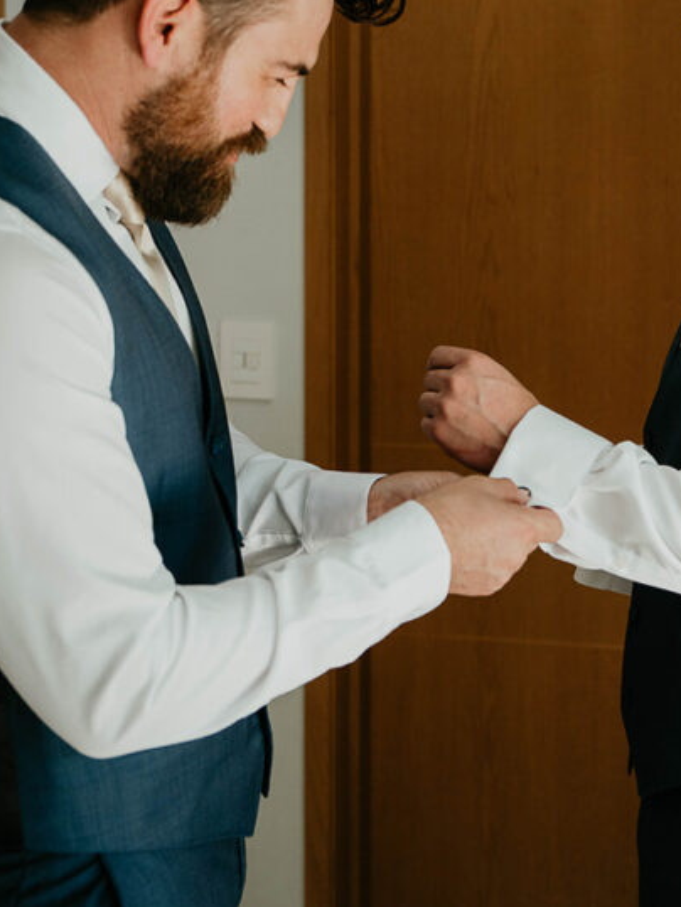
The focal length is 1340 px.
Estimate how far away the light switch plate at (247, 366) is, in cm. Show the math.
Edge pixels: (247, 320), (247, 401)
Actual size: about 13.8 cm
Apparent size = 401 - 320 = 81 px
Depth = focal length * actual size / apparent size = 1340 * 13.8 / 81 = 228.3 cm
